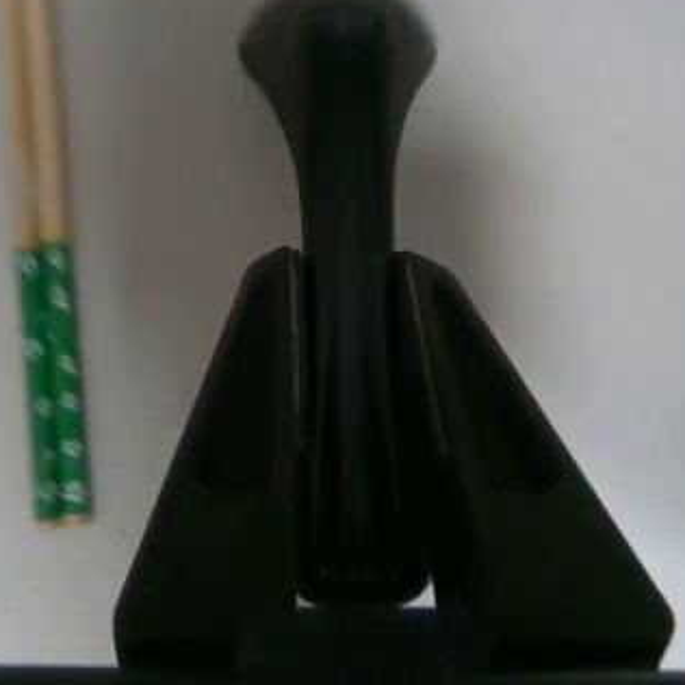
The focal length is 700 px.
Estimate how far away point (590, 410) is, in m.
0.202
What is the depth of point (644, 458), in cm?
20.1
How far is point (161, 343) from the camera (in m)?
0.208
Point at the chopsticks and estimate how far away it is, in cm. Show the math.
Pixel: (40, 230)
Opposite edges: (17, 215), (71, 211)
Apparent size = √((71 - 17)² + (215 - 211)²) = 54 px
Real size ≈ 1.6 cm
Distance from the camera = focal length × real size / apparent size = 700 × 1.6 / 54 = 20.7 cm
